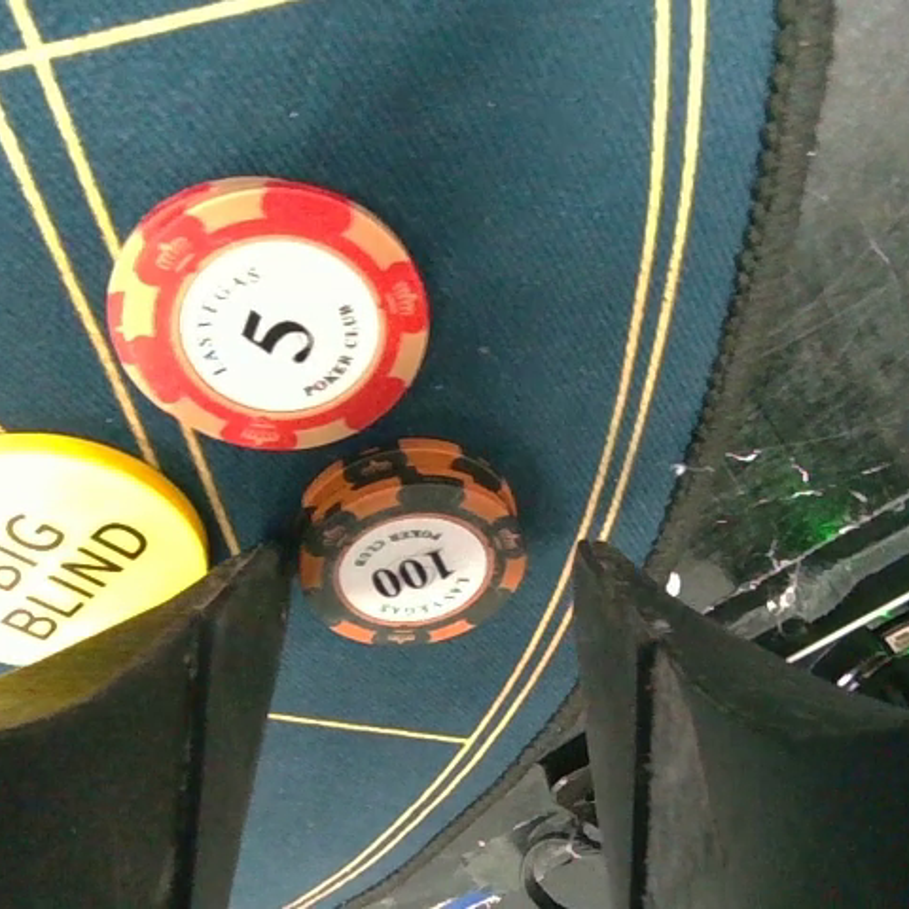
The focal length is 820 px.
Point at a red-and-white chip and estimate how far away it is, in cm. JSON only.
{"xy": [269, 303], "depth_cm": 10.8}
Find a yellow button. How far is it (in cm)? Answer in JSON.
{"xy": [35, 538], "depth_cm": 13.1}
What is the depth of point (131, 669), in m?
0.086
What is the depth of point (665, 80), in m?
0.108
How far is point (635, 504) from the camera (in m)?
0.158
